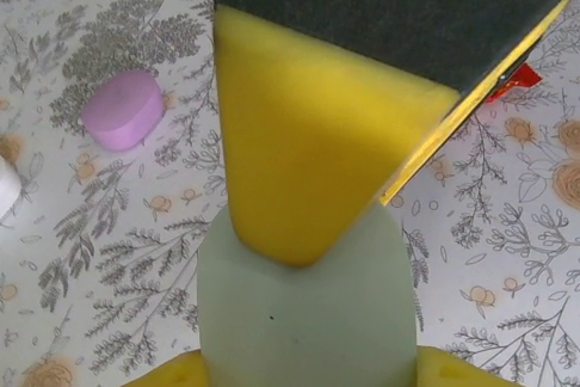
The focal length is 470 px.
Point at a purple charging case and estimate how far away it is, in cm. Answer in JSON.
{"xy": [125, 109], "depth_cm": 30.6}
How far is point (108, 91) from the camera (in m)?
0.314
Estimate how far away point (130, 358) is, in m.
0.248
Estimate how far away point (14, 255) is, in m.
0.283
